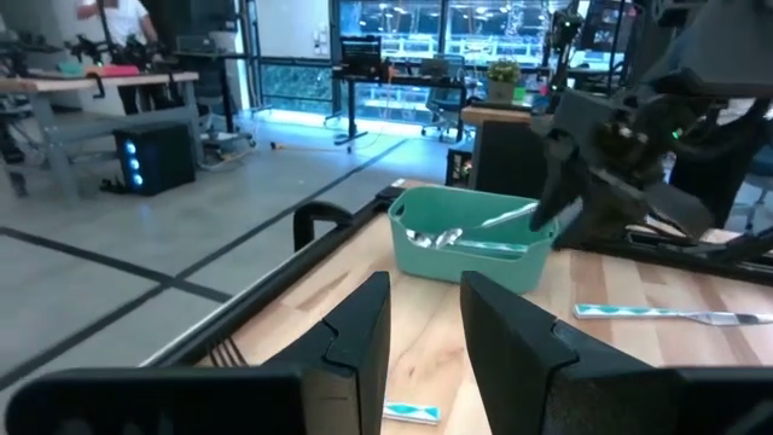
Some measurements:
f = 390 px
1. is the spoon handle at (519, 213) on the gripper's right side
yes
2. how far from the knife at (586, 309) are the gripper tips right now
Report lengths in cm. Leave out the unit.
39.8
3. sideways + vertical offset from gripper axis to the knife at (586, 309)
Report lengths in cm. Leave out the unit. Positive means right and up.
[20.9, -18.8]
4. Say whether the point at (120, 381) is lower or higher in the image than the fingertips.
lower
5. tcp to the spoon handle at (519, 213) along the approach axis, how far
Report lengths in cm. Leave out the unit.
39.6
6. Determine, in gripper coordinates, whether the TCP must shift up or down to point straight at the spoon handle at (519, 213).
down
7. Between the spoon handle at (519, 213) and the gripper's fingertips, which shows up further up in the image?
the spoon handle at (519, 213)
